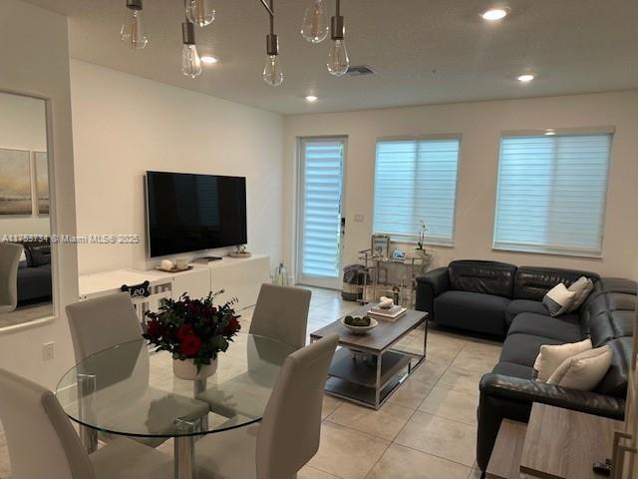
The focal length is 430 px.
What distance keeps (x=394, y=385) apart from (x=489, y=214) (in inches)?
110

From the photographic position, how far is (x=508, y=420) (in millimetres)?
2234

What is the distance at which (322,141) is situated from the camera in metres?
6.59

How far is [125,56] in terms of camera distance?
3.73m

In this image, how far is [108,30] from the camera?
3.15 m

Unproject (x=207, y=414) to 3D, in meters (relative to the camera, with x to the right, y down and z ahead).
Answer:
(-0.49, 0.77, 1.89)

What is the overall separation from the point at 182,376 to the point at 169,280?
241 cm

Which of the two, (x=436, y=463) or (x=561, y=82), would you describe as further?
(x=561, y=82)

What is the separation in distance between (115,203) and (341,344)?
2.69 meters

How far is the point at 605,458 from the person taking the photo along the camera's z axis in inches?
58.3

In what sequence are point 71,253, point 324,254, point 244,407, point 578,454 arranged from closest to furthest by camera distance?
point 578,454, point 244,407, point 71,253, point 324,254

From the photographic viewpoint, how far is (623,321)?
9.61 feet

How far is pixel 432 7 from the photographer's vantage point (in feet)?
8.69

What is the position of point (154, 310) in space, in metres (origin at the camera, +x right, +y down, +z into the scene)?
(-1.59, 0.69, 4.15)

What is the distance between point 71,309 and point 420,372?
280 cm

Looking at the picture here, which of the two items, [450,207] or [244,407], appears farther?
[450,207]

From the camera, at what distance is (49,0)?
271 centimetres

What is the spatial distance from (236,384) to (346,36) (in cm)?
254

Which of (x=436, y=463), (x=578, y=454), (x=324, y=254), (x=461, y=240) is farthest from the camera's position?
(x=324, y=254)

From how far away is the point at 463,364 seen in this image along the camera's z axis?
4.02 meters

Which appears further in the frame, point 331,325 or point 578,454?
point 331,325

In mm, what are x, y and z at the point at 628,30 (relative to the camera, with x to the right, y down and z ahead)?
(2105, -1420, 2922)

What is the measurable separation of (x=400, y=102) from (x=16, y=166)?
4.22 meters
